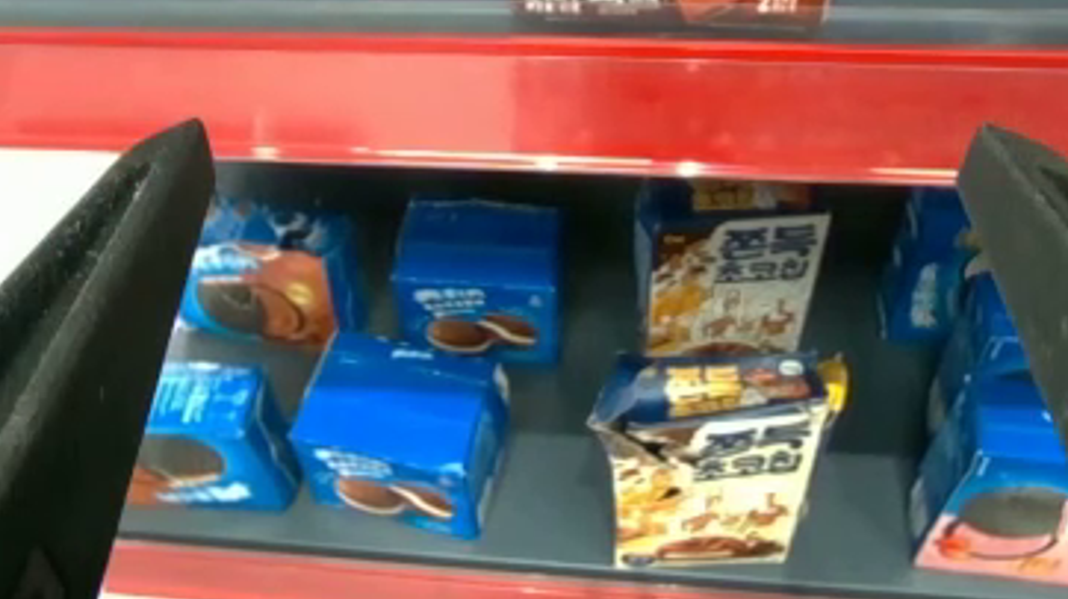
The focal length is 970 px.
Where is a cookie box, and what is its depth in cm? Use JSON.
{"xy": [402, 423], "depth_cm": 54.3}
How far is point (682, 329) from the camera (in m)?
0.608
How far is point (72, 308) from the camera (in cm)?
9.4
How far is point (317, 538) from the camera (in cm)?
57.9
